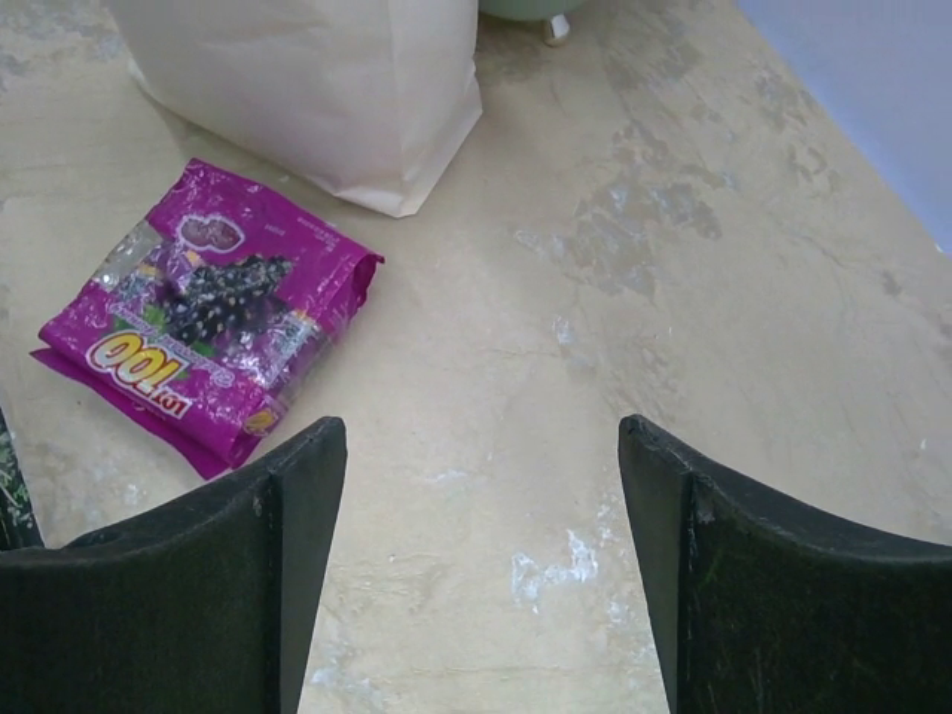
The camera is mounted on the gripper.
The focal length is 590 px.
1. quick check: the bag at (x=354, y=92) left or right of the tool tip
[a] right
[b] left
[b] left
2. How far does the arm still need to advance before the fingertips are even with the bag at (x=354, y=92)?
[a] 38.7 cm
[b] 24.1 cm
[b] 24.1 cm
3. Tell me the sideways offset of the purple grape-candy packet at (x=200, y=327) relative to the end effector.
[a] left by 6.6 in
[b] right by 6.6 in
[a] left by 6.6 in
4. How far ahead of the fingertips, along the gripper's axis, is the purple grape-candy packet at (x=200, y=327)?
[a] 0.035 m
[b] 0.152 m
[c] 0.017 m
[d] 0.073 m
[b] 0.152 m
